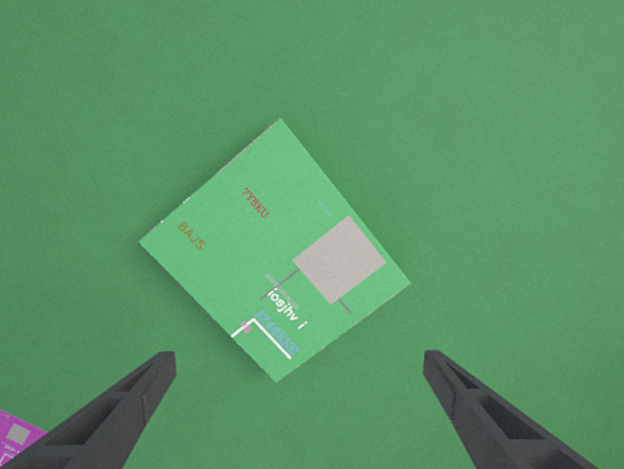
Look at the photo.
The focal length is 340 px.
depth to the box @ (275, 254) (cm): 27.1
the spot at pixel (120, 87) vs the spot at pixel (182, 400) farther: spot at pixel (182, 400)
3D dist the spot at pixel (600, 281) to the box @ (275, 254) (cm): 29.5
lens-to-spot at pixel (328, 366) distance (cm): 32.4
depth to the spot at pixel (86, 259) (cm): 29.6
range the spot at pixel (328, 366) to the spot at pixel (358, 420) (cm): 6.9
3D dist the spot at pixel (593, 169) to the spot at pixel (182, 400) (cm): 42.3
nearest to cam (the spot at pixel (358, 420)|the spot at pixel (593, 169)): spot at pixel (593, 169)
